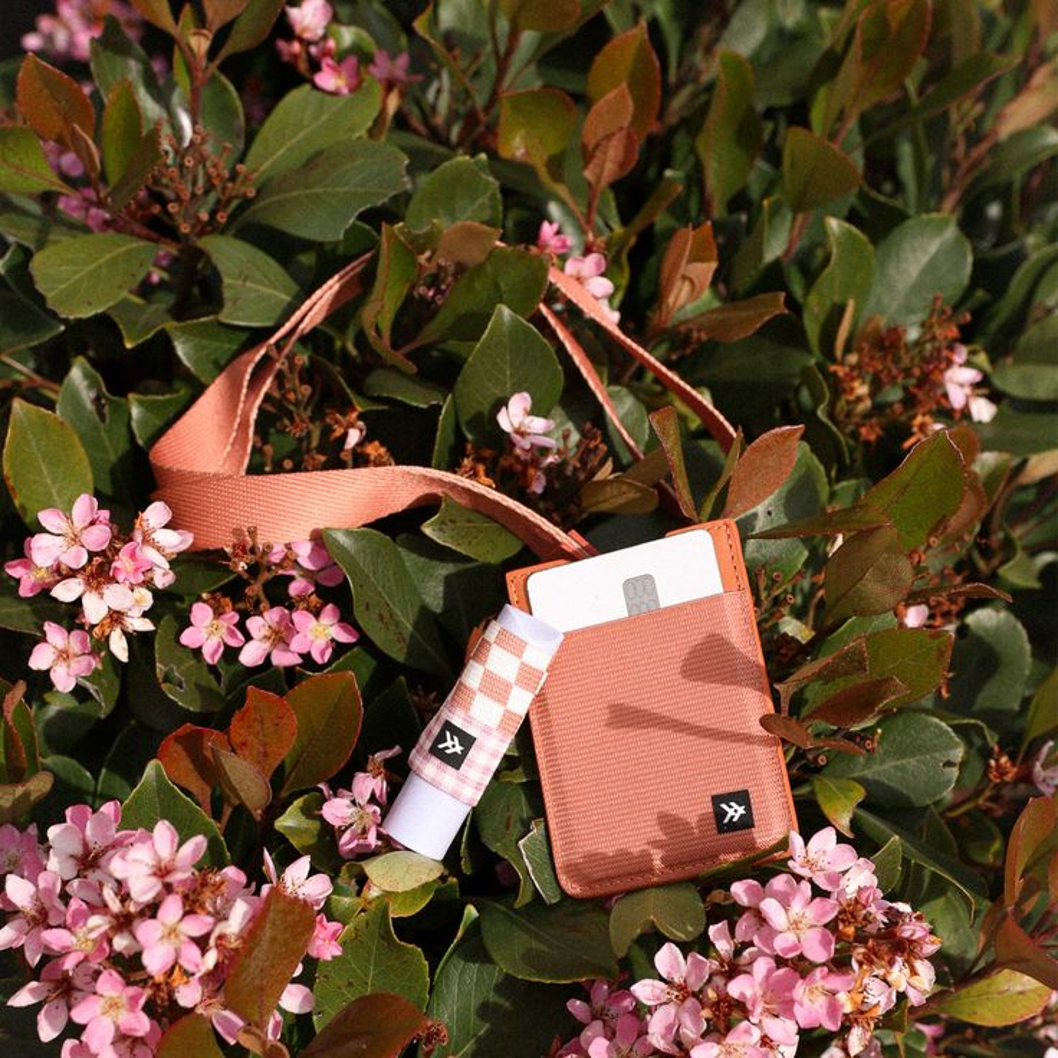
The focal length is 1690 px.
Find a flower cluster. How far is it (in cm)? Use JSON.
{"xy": [273, 620], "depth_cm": 48.3}
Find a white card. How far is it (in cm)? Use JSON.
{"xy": [626, 581], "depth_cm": 47.2}
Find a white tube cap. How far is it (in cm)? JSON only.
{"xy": [424, 818], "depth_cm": 45.6}
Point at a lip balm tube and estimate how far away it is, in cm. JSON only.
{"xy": [472, 732], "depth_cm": 45.4}
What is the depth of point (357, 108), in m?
0.556
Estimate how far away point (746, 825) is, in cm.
45.9
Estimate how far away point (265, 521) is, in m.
0.477
